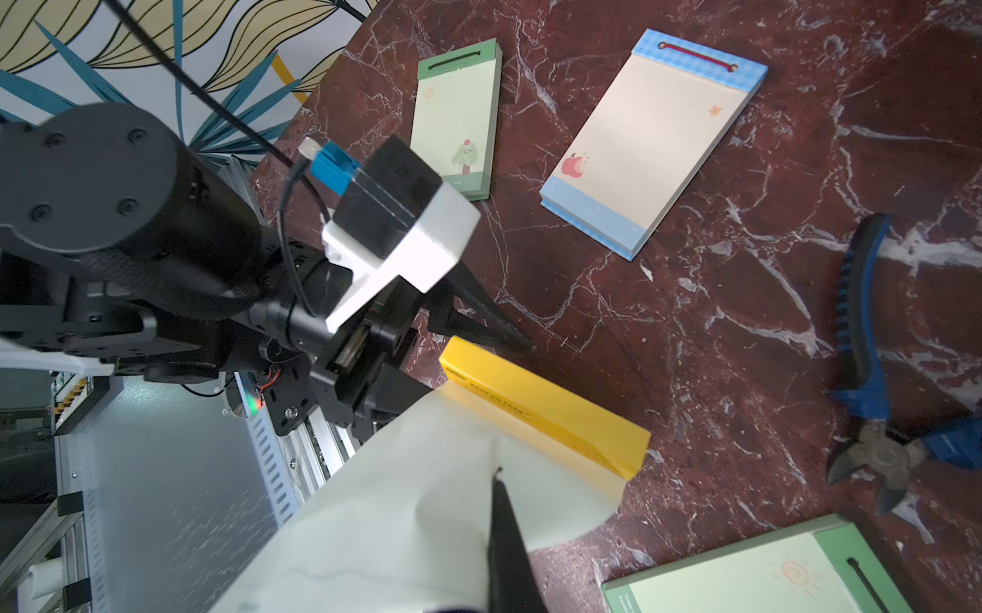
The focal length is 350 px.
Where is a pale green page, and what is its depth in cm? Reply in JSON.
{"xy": [782, 575], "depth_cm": 19.2}
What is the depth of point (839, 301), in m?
0.20
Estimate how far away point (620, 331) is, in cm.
26.3
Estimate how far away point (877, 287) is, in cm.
20.6
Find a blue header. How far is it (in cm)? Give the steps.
Position in the image: (744, 77)
Edges: (638, 41), (761, 80)
Apparent span = sqrt((761 - 638)^2 + (80 - 41)^2) = 129 px
Actual span: about 9.3 cm
Distance from the camera = focal length * actual span / apparent span = 350 * 9.3 / 129 = 25.2 cm
